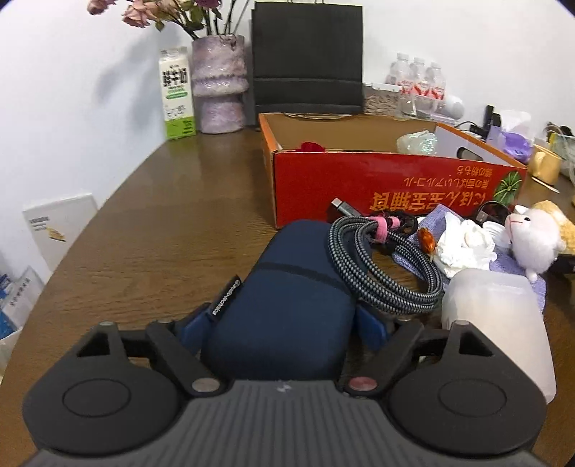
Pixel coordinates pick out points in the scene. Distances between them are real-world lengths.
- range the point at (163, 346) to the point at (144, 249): 17.9 cm
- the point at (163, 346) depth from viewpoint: 7.7 cm
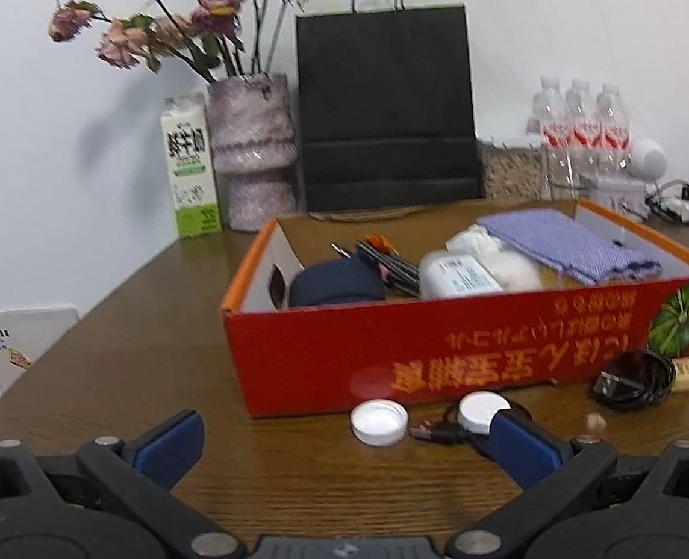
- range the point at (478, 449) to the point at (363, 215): 28.1 cm
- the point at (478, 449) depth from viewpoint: 21.8 cm
